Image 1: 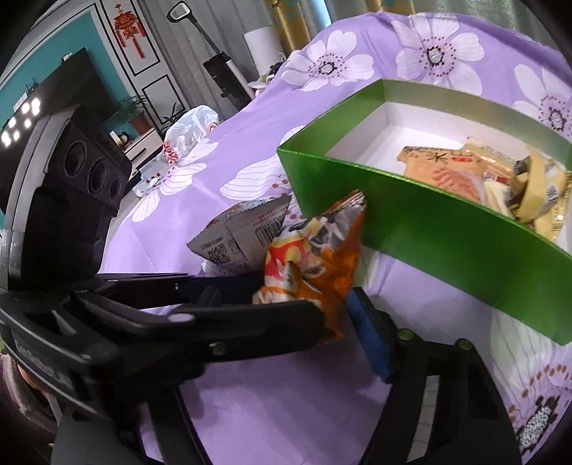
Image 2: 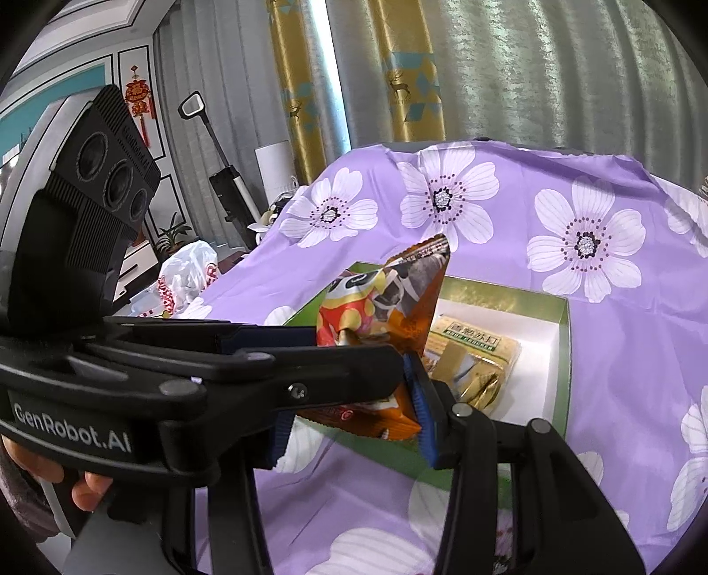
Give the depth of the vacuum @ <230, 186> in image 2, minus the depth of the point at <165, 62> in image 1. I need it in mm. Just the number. -251
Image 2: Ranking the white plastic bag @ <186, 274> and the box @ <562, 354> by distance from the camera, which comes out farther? white plastic bag
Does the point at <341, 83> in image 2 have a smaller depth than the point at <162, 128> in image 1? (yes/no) yes
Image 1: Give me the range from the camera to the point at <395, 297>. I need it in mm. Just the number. 123
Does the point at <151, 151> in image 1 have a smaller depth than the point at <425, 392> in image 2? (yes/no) no
